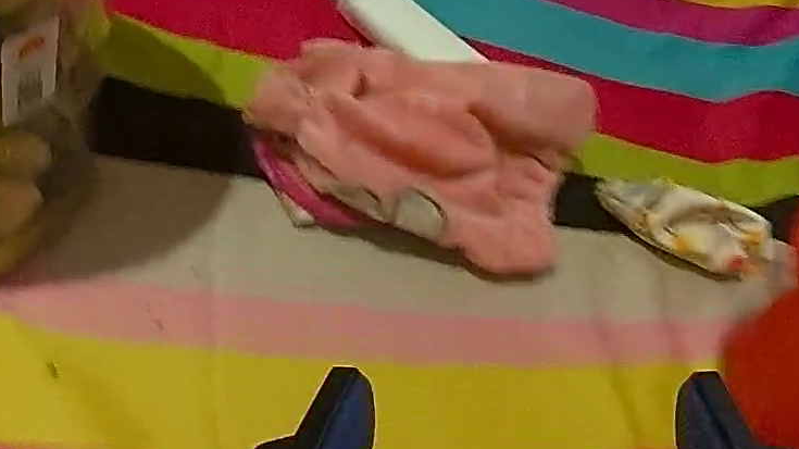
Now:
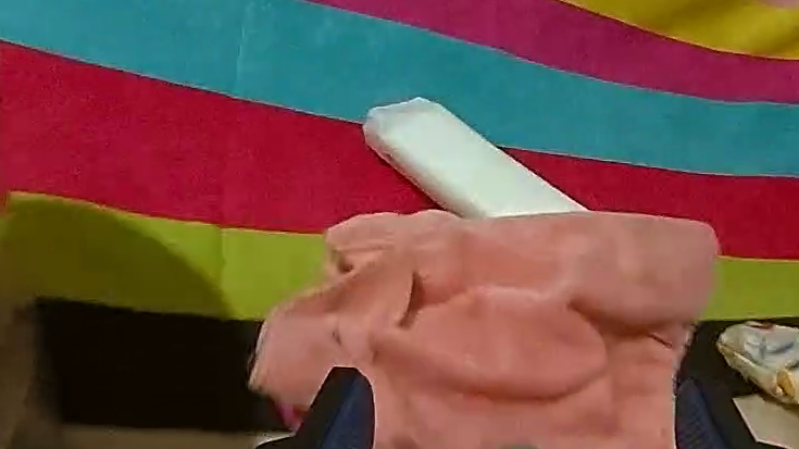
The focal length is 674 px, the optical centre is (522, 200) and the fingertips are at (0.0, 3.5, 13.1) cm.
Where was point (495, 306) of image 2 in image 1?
[415, 101]
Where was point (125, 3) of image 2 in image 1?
out of view
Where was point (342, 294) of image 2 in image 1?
[308, 71]
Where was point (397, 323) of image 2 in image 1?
[343, 95]
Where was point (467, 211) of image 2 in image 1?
[408, 54]
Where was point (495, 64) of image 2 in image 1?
out of view
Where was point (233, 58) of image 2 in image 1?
out of view
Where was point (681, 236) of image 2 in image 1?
[564, 87]
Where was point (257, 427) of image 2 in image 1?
[235, 171]
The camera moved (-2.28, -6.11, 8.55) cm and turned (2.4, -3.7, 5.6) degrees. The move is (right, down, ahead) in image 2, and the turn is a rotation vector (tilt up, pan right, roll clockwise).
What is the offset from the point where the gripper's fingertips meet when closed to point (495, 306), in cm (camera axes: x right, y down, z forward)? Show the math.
In image 1: (415, 101)
Lens distortion: small
Without the rotation = (415, 101) rotated by (-2.4, 3.7, -5.6) degrees = (452, 139)
Parallax in y = 139 − 306 = -167 px
Pixels from centre = 139 − 200 = -61 px
Depth = (focal length × move down − pixels from centre × move ahead) ÷ parallax = (674 × (-6.11) − (-61) × 8.55) ÷ (-167) = (-4118.14 − (-521.55)) ÷ (-167) = -3596.59 ÷ (-167) = 21.5 cm
Right of the camera = (x − centre x) × depth ÷ focal length = (495 − 522) × 21.5 ÷ 674 = -0.9 cm
Down from the camera = (y − centre y) × depth ÷ focal length = (306 − 200) × 21.5 ÷ 674 = 3.4 cm
Offset = (right, down, depth) − fingertips = (-0.9, 3.4, 21.5) − (0.0, 3.5, 13.1) = (-0.9, -0.1, 8.4) cm
Between the fingers? no
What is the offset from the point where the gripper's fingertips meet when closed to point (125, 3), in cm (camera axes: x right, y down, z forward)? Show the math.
In image 1: out of view, so can't triangulate
Depth by eye ≈ 25.6 cm
Right of the camera ≈ -17.9 cm
Down from the camera ≈ -8.9 cm
Offset = (right, down, depth) − fingertips = (-17.9, -8.9, 25.6) − (0.0, 3.5, 13.1) = (-17.9, -12.4, 12.5) cm
Between the fingers? no
